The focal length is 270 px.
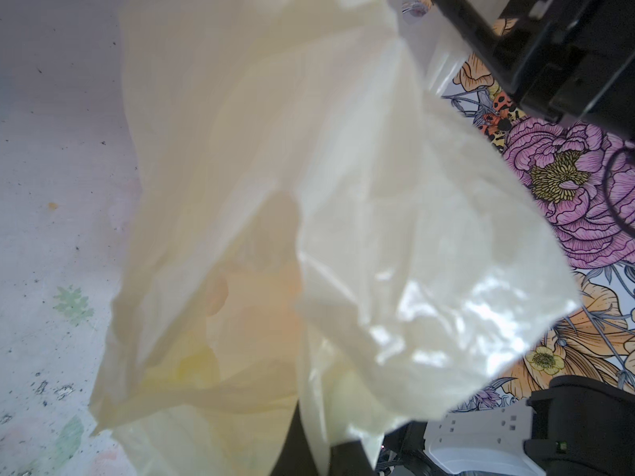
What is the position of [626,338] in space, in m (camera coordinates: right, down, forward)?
(0.590, 0.178, 0.502)

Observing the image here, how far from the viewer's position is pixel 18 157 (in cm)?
22.9

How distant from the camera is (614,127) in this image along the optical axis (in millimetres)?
118

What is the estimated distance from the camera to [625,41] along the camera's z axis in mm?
99

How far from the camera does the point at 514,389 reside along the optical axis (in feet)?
2.137

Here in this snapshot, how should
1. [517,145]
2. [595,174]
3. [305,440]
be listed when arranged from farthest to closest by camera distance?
[517,145], [595,174], [305,440]

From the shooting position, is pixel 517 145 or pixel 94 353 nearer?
pixel 94 353

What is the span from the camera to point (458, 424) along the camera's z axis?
0.355 metres

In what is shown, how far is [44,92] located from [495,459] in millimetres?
568

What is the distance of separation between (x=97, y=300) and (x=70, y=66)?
210 millimetres

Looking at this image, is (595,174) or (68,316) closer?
(68,316)

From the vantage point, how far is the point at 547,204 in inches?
21.81

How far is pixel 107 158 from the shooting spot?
0.887 ft

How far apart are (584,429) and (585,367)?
0.469 meters

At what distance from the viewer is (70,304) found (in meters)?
0.249

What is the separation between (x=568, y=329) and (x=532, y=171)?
32.3 cm

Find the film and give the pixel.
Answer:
(323, 206)

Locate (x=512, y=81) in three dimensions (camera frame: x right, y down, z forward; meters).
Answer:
(0.085, -0.064, 0.112)
